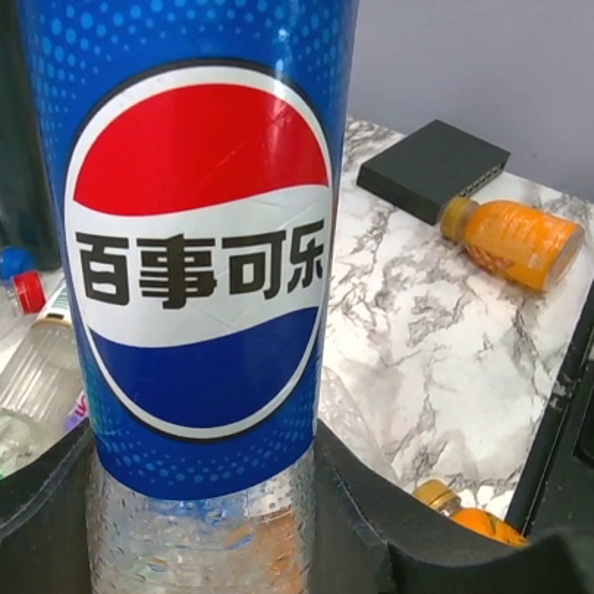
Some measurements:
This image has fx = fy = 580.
Which way does the Pepsi bottle at (192, 113) travel if it's shoved outward, away from the photo's middle, right or left? Answer in JSON.
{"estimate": "left"}
If I put my fingers on the left side of the orange juice bottle at (525, 245), from the camera's view, are they between the orange juice bottle at (525, 245) and the Pepsi bottle at (192, 113)? Answer in JSON.
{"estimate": "yes"}
With the gripper at the image centre, which of its sides is less likely to bump the orange juice bottle at (525, 245), left or right? Answer in JSON.
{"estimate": "left"}
If they were exactly equal in size, which would fill more of the frame: the Pepsi bottle at (192, 113) or the orange juice bottle at (525, 245)? Answer in JSON.
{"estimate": "the Pepsi bottle"}
Which of the orange juice bottle at (525, 245) or the Pepsi bottle at (192, 113) would a ball rolled straight from the camera at constant speed hit first, if aimed at each in turn? Answer in JSON.
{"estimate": "the Pepsi bottle"}
